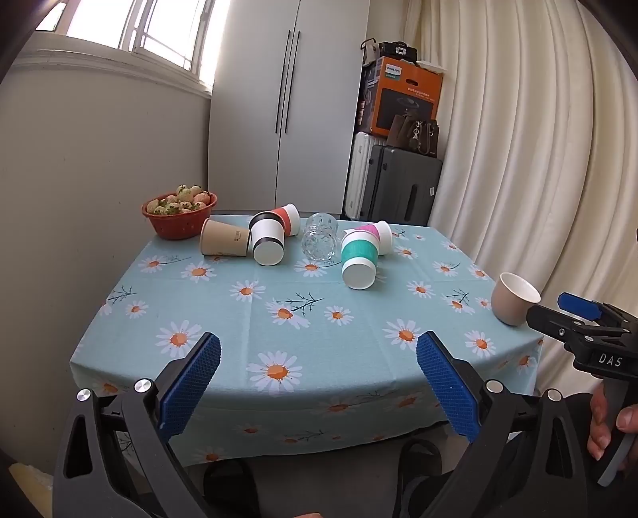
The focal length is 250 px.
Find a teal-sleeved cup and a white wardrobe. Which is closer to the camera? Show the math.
Teal-sleeved cup: pixel (359, 247), depth ≈ 40.8 cm
White wardrobe: pixel (289, 65), depth ≈ 121.5 cm
Compare the depths: 40.8 < 121.5
Answer: teal-sleeved cup
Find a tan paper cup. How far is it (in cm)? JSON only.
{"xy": [514, 295], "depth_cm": 32.1}
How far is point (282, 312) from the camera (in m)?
0.340
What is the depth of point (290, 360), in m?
0.270
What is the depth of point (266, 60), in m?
1.172
